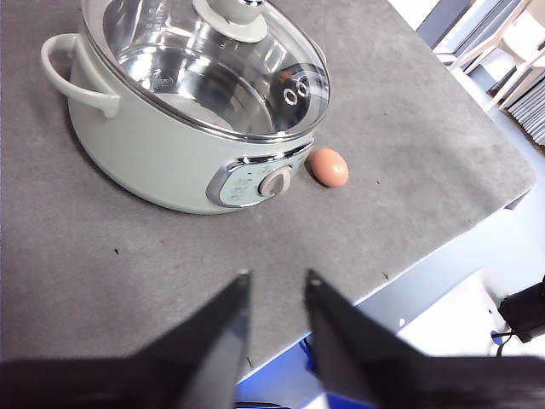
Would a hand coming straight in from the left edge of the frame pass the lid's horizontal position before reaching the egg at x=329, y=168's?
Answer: yes
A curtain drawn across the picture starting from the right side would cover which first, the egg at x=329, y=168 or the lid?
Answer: the egg
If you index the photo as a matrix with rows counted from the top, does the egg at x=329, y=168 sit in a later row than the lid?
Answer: yes
